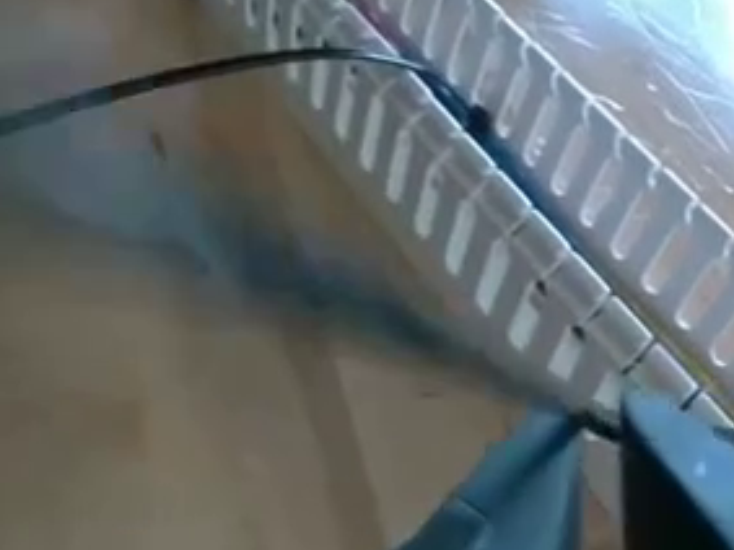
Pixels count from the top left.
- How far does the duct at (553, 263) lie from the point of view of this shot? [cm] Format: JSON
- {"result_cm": 19}
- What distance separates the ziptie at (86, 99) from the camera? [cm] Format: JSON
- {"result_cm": 26}
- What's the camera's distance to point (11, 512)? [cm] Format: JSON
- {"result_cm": 18}
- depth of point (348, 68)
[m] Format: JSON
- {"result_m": 0.25}
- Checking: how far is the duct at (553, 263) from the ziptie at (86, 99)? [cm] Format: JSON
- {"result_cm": 15}
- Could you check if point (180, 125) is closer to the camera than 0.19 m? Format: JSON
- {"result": false}
